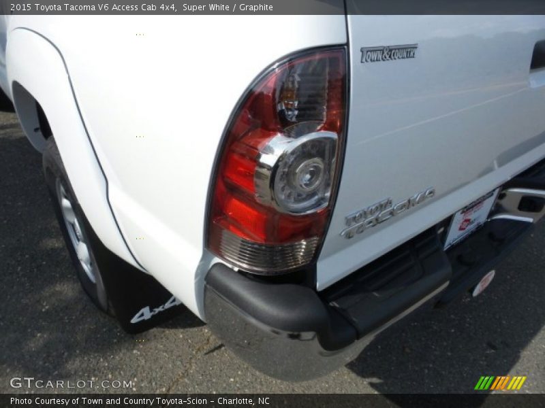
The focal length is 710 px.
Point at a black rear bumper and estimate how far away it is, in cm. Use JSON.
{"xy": [349, 304], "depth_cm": 160.8}
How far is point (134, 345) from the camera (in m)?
2.132
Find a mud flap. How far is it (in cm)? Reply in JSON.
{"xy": [132, 292], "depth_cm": 204.7}
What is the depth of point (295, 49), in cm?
138.6
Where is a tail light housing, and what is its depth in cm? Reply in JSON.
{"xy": [281, 166], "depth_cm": 143.4}
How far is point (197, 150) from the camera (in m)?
1.475
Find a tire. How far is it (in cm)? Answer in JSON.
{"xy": [75, 227], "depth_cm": 222.2}
